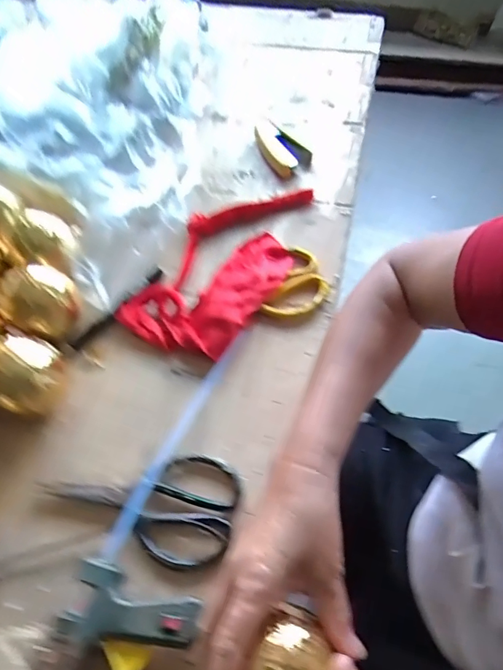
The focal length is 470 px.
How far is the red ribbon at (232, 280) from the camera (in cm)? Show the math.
Edges: (300, 189), (172, 350)
Actual size ≈ 24.2 cm
Size in pixels = sqrt((300 - 172)^2 + (350 - 189)^2) = 206 px
Depth = focal length * actual size / size in pixels = 470 * 24.2 / 206 = 55.2 cm
